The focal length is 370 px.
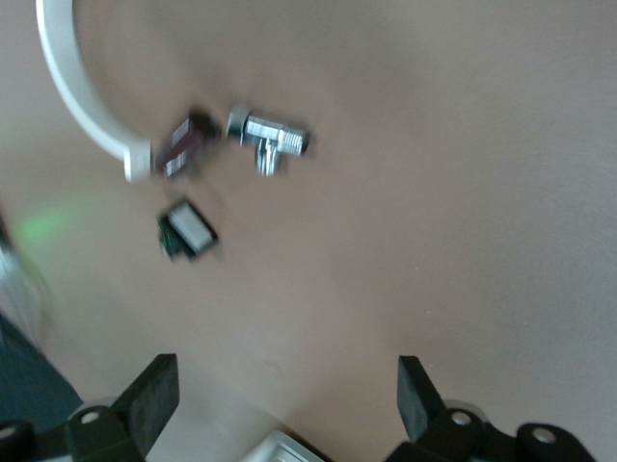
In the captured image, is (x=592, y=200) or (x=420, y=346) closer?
(x=592, y=200)

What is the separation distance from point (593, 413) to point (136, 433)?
0.331 m

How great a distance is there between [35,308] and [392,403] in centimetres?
56.7

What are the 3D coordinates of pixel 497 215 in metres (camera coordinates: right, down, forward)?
(0.123, -0.013, 0.245)

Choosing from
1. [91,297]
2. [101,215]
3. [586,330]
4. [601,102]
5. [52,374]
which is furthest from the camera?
[52,374]

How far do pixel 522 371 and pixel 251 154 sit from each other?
276 millimetres

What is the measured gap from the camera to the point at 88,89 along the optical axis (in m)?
0.327

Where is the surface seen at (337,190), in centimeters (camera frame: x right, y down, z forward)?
(2.0, -3.4, 28.2)

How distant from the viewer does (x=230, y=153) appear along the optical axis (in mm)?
305

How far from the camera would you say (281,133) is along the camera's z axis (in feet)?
0.845

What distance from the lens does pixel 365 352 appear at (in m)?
0.352

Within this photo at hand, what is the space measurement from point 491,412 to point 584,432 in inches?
2.66

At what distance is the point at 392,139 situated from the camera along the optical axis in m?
0.249

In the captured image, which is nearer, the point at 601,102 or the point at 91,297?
the point at 601,102

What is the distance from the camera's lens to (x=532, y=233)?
24.2 cm

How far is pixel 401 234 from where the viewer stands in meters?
0.279

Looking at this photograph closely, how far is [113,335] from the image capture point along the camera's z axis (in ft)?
1.740
